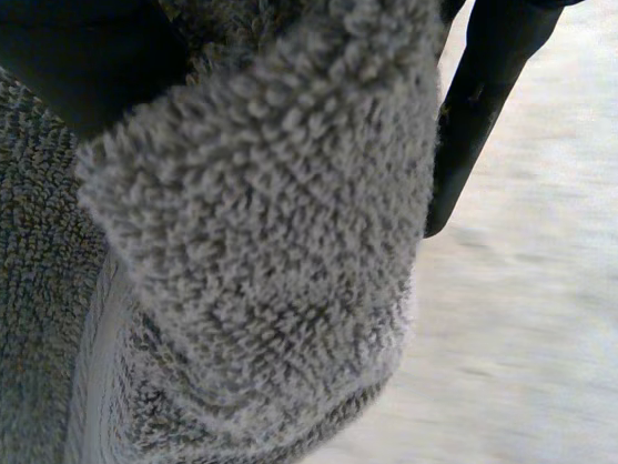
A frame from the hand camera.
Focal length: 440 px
### Which would the camera see as farther away: the surface at (x=576, y=32) or the surface at (x=414, y=462)? Answer in JSON.
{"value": "surface at (x=576, y=32)"}

### I'm wondering how far the surface at (x=414, y=462) is from the surface at (x=516, y=104). Use m. Answer in JSON.
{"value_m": 0.464}

### Can you see whether the surface at (x=516, y=104) or the surface at (x=435, y=401) is farther from the camera? Answer in JSON.
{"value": "surface at (x=516, y=104)"}

